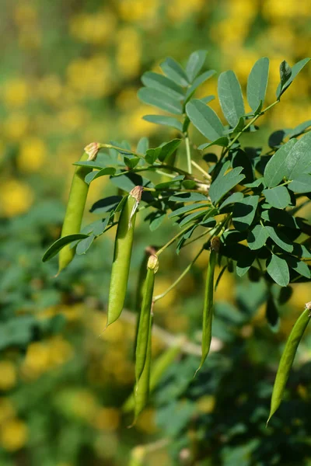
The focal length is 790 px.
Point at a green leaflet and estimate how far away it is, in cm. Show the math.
Position in the image: (231, 97)
Edge pixels: (226, 71), (235, 126)
Size in pixels = √((235 - 226)² + (126 - 71)²) = 56 px
Actual size ≈ 1.7 cm
Distance from the camera = focal length · actual size / size in pixels = 790 · 1.7 / 56 = 24.0 cm
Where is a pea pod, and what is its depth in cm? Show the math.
Position in the image: (123, 255)
Edge pixels: (106, 328), (135, 186)
Size in pixels = √((135 - 106)² + (328 - 186)²) = 145 px
Actual size ≈ 4.2 cm
Distance from the camera = focal length · actual size / size in pixels = 790 · 4.2 / 145 = 22.9 cm
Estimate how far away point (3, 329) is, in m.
0.365
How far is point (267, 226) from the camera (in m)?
0.231
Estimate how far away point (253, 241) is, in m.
0.227
